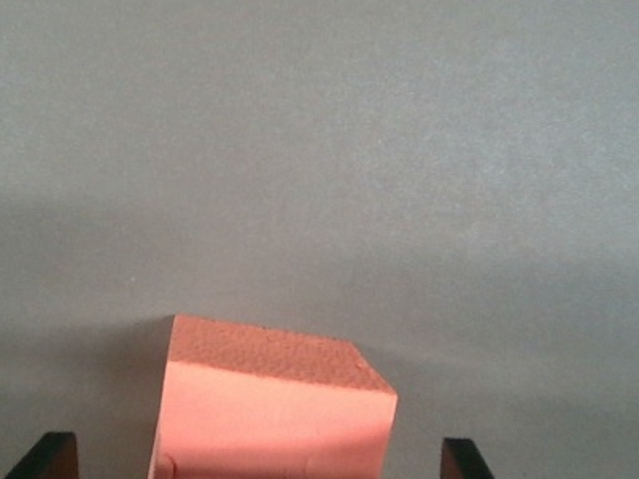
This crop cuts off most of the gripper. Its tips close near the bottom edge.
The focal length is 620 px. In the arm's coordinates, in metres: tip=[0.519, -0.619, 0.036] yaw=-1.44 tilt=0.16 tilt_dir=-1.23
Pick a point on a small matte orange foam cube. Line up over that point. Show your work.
Small matte orange foam cube: at (274, 424)
Where the gripper would land: (260, 472)
Offset right in the image ≈ 0.001 m
Offset up in the image ≈ 0.019 m
Image right, in the arm's axes = (cos(yaw), sin(yaw)) = (cos(-1.44), sin(-1.44)) = (0.130, -0.991)
Image up, in the arm's axes = (-sin(yaw), cos(yaw)) = (0.991, 0.130)
Move = offset right × image right + offset up × image up = 0.001 × (0.130, -0.991) + 0.019 × (0.991, 0.130) = (0.019, 0.001) m
Target = tip + move = (0.519, -0.619) + (0.019, 0.001) = (0.538, -0.618) m
Distance to move = √(0.019² + 0.001²) = 0.019 m
Already lined up (within 0.02 m)? 0.019 < 0.02, so yes
